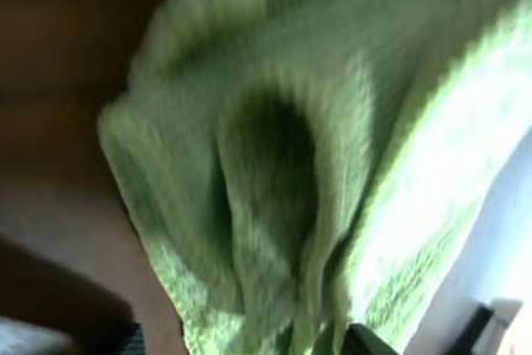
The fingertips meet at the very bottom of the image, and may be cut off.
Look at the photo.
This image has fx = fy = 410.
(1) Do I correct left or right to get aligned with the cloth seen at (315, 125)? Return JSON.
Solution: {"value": "right"}
